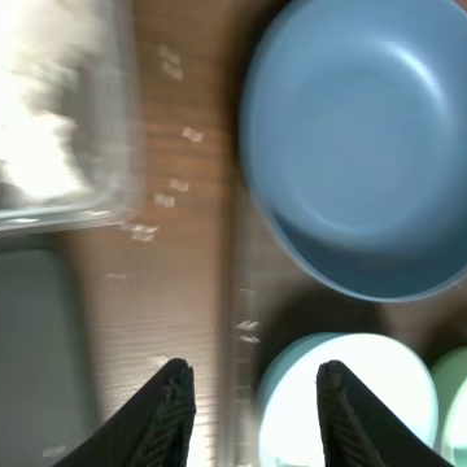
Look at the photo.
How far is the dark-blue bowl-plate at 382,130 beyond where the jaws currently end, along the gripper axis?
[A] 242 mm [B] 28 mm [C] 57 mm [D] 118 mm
A
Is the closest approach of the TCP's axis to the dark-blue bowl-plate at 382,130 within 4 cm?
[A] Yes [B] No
B
